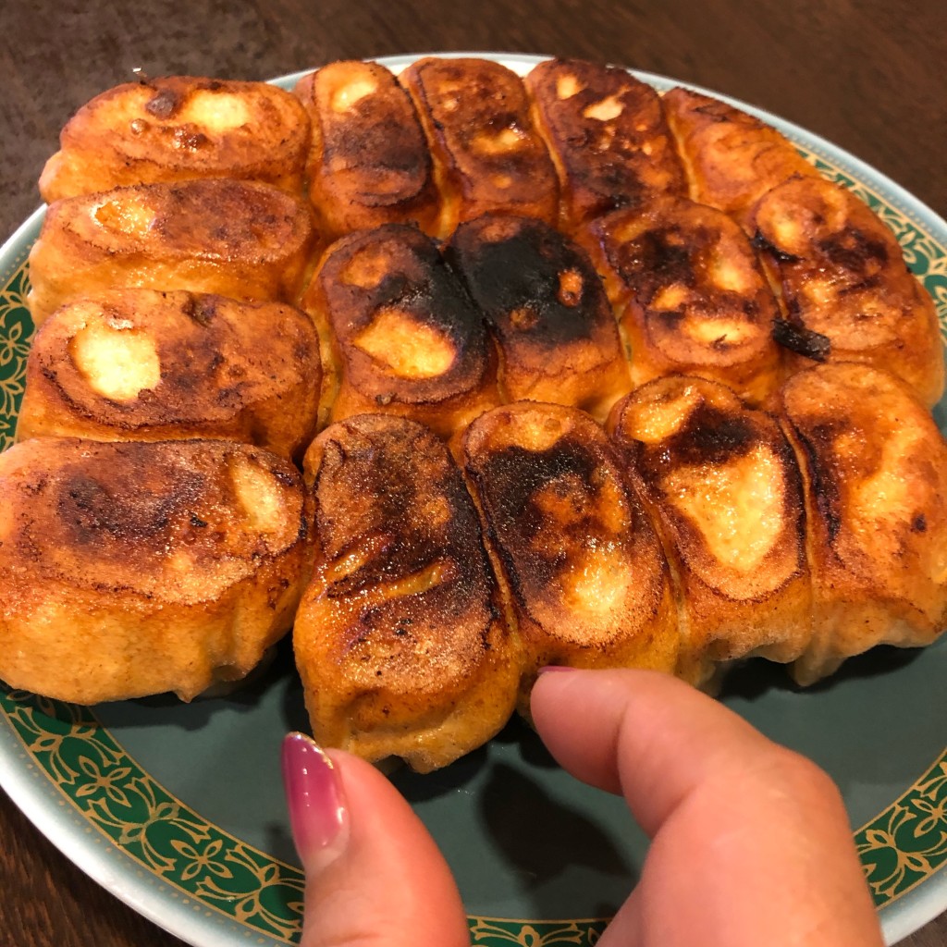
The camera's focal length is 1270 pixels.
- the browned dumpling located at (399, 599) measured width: 3 cm
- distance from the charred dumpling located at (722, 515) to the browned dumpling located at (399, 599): 6 cm
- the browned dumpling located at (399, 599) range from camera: 22 cm
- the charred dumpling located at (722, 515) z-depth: 23 cm
